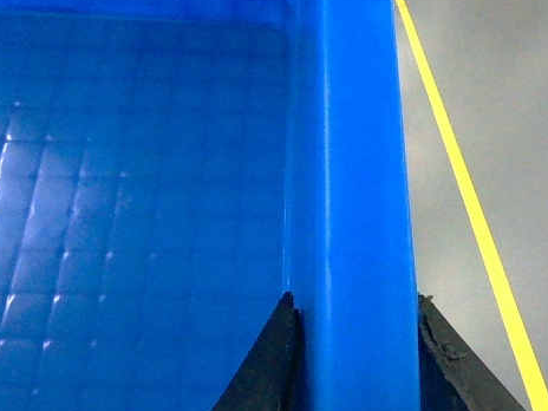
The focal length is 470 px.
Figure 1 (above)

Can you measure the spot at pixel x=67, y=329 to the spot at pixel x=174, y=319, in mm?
Roughly 49 mm.
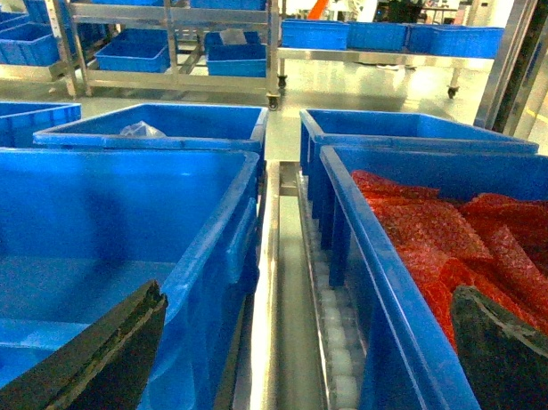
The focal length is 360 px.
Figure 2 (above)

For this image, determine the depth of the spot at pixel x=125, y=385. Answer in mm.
Estimated at 77 mm.
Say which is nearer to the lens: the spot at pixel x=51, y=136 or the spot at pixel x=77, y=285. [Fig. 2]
It's the spot at pixel x=77, y=285.
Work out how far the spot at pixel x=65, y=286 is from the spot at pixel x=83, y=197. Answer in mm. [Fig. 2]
Just about 118 mm.
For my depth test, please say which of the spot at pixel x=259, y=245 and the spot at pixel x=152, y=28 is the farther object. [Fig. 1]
The spot at pixel x=152, y=28 is deeper.
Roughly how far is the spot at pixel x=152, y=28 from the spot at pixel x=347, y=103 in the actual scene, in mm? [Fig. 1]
Approximately 230 mm.
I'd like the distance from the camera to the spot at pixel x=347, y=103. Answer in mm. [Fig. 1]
86 mm.
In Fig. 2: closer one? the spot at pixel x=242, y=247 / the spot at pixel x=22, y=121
The spot at pixel x=242, y=247 is nearer the lens.
